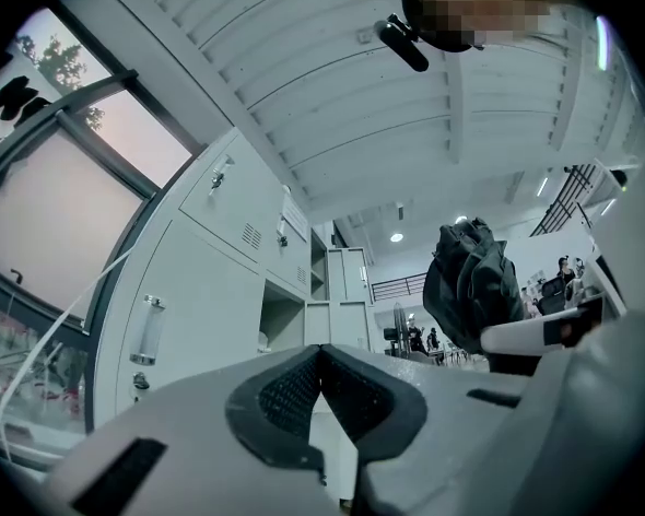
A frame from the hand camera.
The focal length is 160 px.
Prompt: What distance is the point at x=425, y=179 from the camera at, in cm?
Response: 162cm

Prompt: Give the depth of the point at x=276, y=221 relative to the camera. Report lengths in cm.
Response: 61cm

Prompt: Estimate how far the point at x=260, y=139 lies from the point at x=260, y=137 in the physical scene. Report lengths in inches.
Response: 1in

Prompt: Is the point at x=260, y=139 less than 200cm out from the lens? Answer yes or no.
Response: Yes

